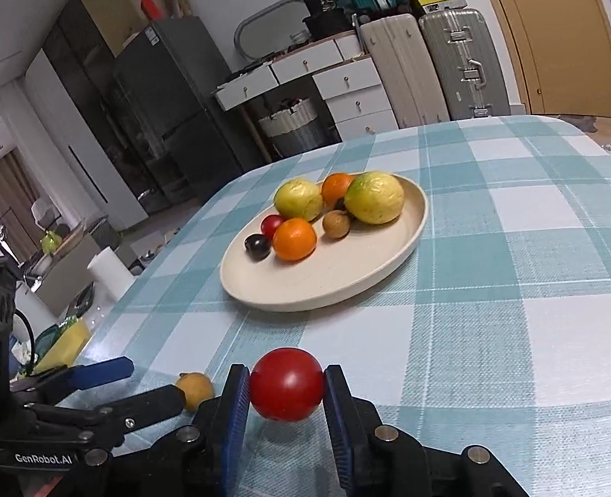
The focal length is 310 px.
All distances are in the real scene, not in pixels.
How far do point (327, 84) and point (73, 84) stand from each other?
233.3cm

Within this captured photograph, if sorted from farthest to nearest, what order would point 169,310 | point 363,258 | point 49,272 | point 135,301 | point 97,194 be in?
point 97,194
point 49,272
point 135,301
point 169,310
point 363,258

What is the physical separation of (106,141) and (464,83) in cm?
284.7

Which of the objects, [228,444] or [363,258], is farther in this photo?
[363,258]

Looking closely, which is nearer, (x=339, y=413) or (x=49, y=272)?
(x=339, y=413)

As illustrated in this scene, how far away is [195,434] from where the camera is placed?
2.72 inches

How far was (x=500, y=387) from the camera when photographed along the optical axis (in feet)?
0.408

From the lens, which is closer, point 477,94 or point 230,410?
point 230,410

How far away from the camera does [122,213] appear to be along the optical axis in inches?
115.02

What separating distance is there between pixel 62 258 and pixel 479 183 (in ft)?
4.425

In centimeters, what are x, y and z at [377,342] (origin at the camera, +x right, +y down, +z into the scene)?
(4.5, 5.7, 18.3)

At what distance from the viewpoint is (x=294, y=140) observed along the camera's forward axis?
182.8 cm

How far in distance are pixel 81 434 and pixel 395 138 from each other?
54.1 centimetres

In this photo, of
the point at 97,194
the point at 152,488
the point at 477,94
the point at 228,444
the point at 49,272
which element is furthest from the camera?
the point at 97,194

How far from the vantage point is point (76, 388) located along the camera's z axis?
0.170 m

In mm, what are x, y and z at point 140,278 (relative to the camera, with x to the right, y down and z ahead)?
(-266, 41, 449)

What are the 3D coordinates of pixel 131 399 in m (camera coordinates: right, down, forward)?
(-0.091, 0.075, 0.129)

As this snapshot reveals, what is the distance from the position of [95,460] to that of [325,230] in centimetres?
25.3

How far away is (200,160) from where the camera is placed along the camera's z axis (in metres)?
2.121

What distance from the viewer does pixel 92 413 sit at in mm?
106

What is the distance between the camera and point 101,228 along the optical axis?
1.500 metres

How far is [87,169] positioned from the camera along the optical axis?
2.618 metres

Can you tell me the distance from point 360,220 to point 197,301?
7.36 inches
